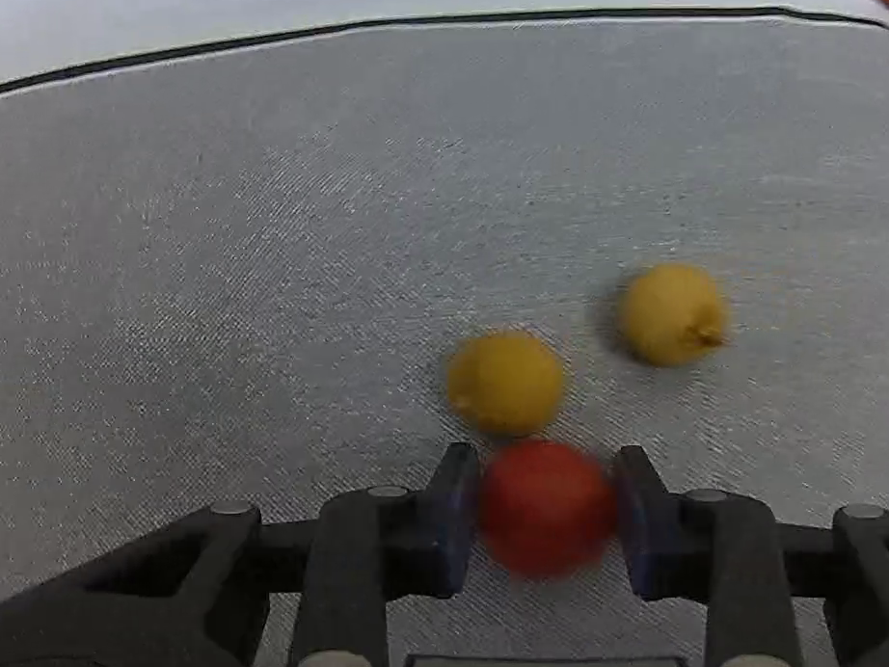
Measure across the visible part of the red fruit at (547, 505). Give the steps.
Real size ≈ 2.9 cm
Edges: (545, 579), (550, 441)
Apparent size = √((550 − 545)² + (579 − 441)²) = 138 px
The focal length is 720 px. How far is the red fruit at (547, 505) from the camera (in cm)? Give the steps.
Distance = focal length × real size ÷ apparent size = 720 × 2.9 ÷ 138 = 15.1 cm
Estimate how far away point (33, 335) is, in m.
0.170
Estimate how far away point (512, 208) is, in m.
0.202
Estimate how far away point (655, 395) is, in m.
0.179
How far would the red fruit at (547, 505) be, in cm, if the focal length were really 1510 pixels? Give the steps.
Distance = focal length × real size ÷ apparent size = 1510 × 2.9 ÷ 138 = 31.7 cm
